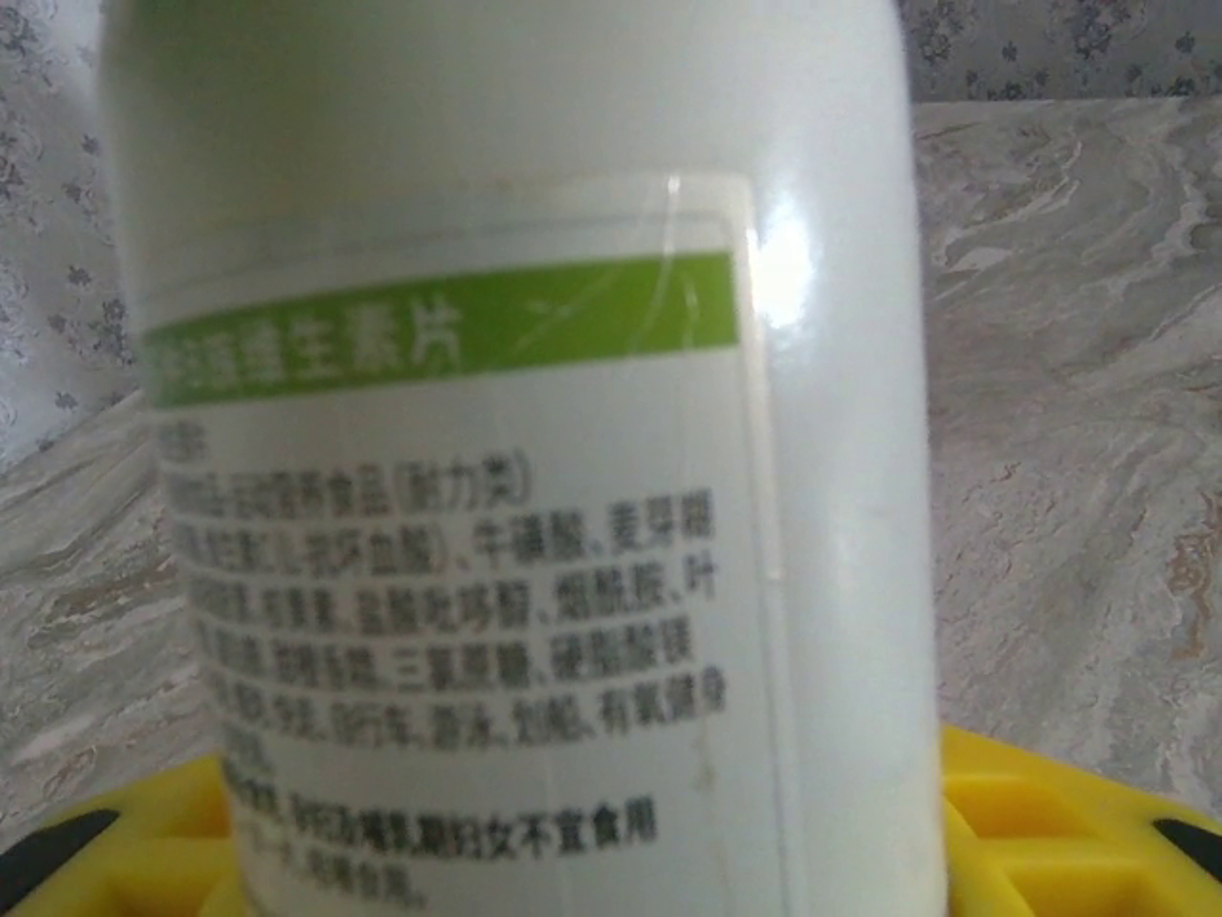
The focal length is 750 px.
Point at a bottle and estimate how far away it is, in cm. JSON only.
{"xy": [524, 295], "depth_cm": 4.2}
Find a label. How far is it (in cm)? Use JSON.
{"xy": [461, 428], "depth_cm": 4.3}
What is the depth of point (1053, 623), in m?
0.25
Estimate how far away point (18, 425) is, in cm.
50.0
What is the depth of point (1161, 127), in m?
0.47
